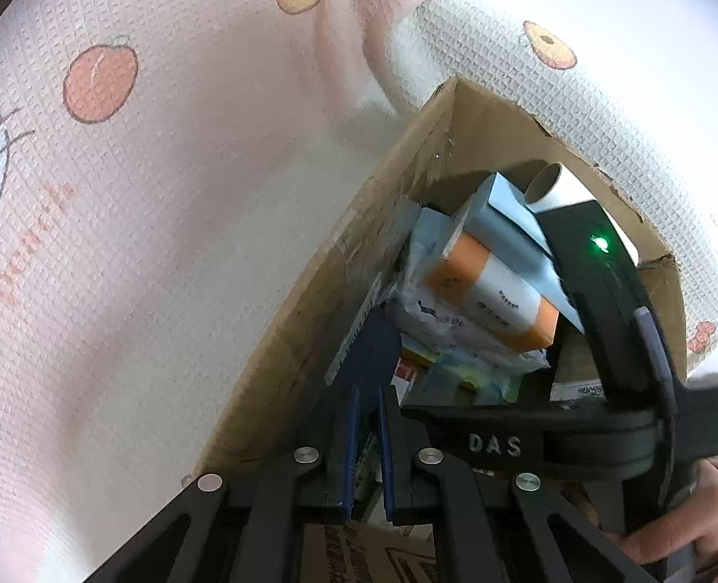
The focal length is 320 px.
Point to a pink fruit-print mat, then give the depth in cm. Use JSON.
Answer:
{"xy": [123, 229], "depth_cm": 20.5}

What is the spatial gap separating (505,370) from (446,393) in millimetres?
59

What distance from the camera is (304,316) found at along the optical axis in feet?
0.367

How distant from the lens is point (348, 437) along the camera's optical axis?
0.088 m

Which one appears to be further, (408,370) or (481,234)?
(408,370)

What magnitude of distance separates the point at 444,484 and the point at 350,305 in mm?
115

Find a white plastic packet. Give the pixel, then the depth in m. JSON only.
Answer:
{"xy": [430, 326], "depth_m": 0.250}

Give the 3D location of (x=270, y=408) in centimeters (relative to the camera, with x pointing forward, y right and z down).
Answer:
(10.9, -3.4, 4.3)

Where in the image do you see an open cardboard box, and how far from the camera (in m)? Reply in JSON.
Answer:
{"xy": [318, 285], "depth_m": 0.114}

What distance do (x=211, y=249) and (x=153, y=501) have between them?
0.248 metres

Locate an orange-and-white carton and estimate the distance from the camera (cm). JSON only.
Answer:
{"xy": [487, 290], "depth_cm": 21.2}

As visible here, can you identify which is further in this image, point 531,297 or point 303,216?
point 303,216

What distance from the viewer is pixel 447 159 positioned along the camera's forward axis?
0.786ft

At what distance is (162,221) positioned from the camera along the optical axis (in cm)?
23.6

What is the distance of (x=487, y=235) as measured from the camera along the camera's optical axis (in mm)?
207

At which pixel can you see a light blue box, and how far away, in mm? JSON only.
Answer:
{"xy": [507, 224], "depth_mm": 200}

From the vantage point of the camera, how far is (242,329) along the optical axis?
272mm

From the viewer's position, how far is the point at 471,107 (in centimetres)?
19.4

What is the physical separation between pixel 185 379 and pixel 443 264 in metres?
0.236

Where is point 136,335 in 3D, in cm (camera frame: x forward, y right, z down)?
(23.7, -20.7, 3.6)

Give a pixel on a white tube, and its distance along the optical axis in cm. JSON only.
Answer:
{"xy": [553, 183], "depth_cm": 18.7}

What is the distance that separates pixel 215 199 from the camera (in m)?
0.275
